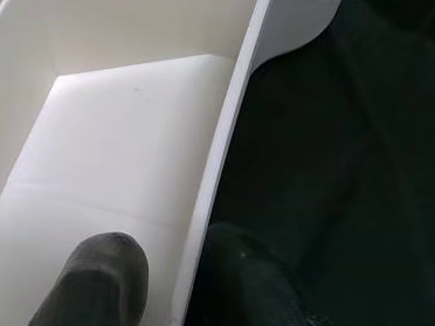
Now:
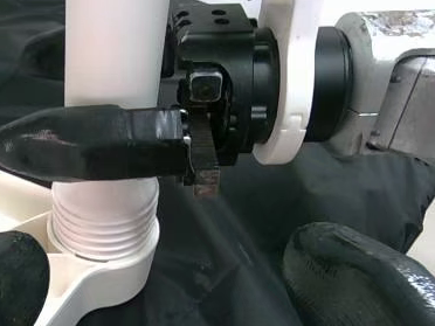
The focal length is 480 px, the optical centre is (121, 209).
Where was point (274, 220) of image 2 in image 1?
out of view
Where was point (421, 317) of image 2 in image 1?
on the gripper
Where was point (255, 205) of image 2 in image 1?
out of view
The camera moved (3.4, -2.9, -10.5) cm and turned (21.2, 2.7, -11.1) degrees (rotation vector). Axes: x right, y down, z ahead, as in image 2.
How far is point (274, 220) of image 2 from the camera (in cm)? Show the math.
Match in image 1: out of view, so can't triangulate
Depth by eye ≈ 29.0 cm
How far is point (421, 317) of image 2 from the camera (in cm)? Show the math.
Match in image 1: it moves with the camera, so can't triangulate
Depth by eye ≈ 6.4 cm
